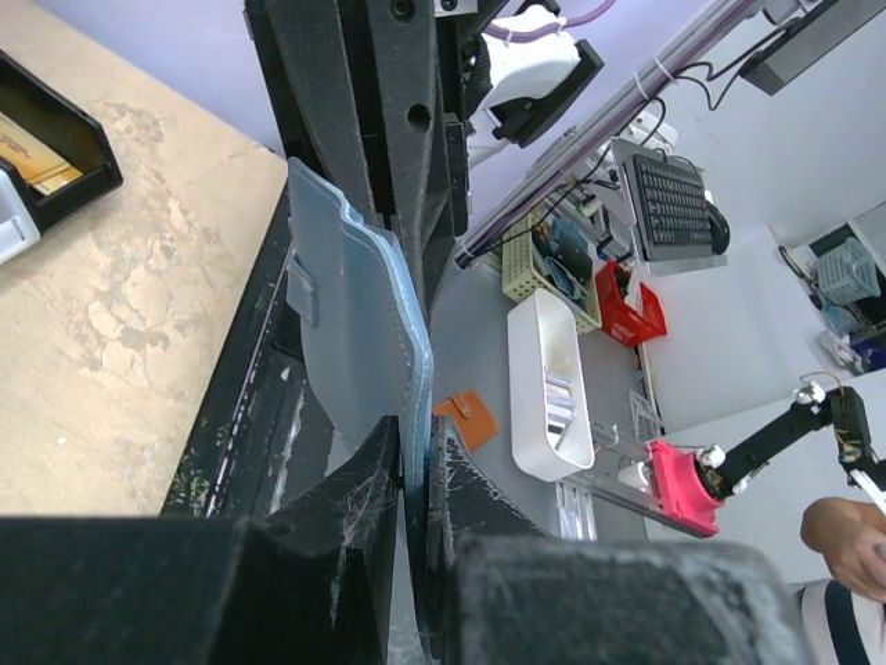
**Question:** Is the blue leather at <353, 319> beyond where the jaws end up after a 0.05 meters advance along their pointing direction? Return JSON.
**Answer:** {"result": false}

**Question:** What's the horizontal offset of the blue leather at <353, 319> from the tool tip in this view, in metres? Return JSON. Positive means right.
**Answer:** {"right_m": -0.021}

